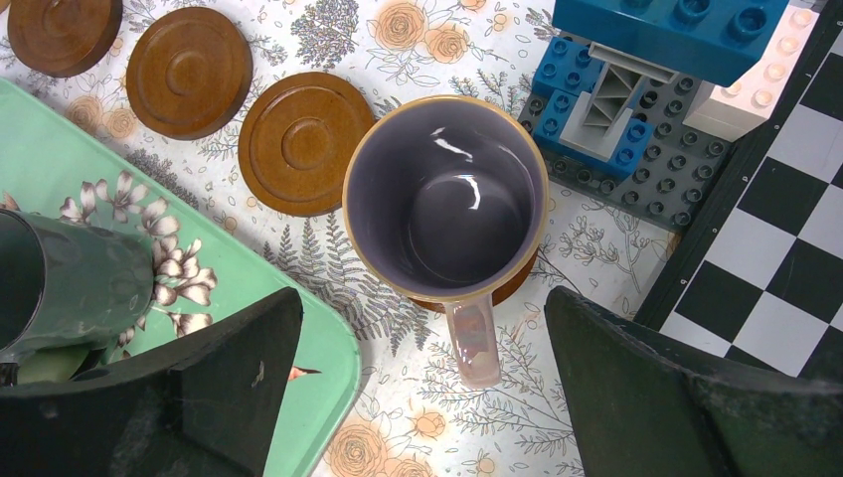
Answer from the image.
Question: Direction check: does moving the green tray at (x=57, y=163) to the end coaster at (x=188, y=74) mean going left or right in the image?
a. left
b. right
Answer: b.

Question: If someone slid the green tray at (x=57, y=163) over to the end coaster at (x=188, y=74), would it travel up or down in the frame?
a. down
b. up
Answer: b.

